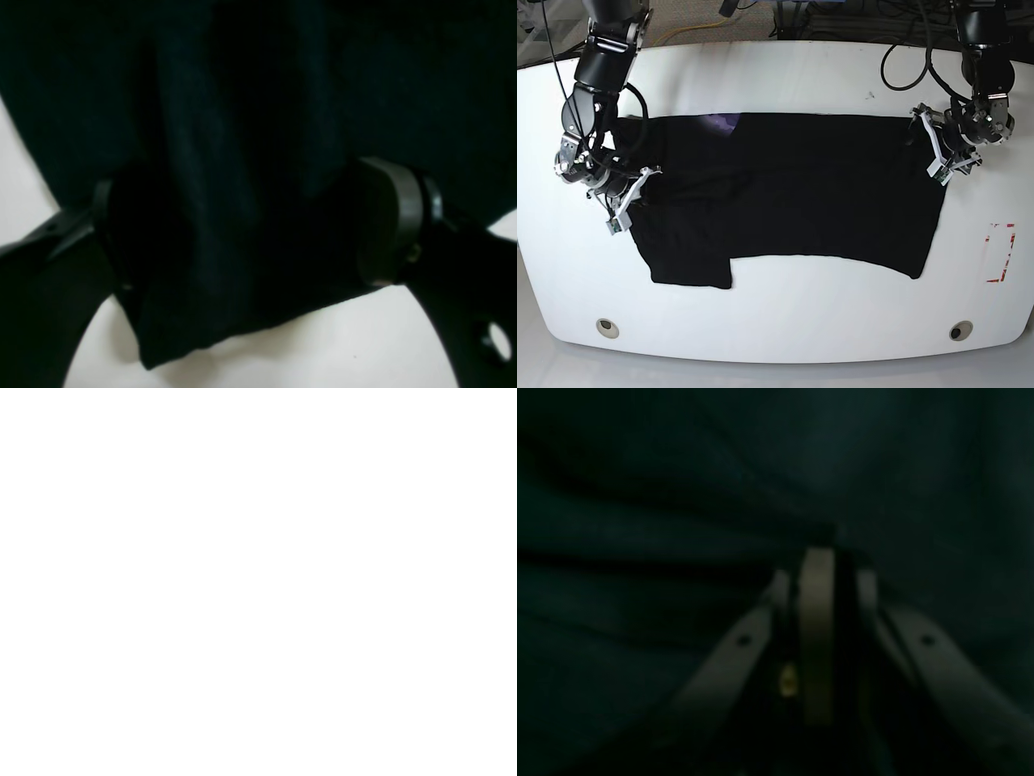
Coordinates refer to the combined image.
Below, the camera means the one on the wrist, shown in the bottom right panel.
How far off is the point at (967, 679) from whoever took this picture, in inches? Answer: 2.6 in, roughly.
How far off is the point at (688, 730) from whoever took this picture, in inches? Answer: 2.4 in, roughly.
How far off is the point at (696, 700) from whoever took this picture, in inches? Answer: 2.7 in, roughly.
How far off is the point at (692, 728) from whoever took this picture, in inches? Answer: 2.4 in, roughly.
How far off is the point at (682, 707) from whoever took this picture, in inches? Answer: 2.7 in, roughly.
